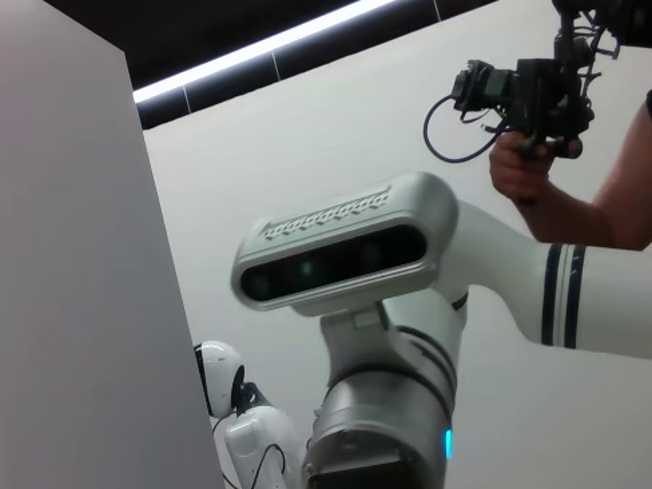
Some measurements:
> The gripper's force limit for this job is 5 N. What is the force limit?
The force limit is 5 N.
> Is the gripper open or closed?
The gripper's jaws can't be made out in this view, so I can't tell whether it is open or closed.
> From the viewpoint of this shot, is the white panel near <7, 301> under 1.6 meters away?
yes
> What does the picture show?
A tilted view of a white robot arm with a camera-like sensor bar mounted on it, with a hand holding a black device at the upper right and a white robot in the background.
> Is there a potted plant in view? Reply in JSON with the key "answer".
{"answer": "no"}
> Q: distance between point <46, 87> and the white panel near <7, 301>? I need it in meters. Digits only.
0.39
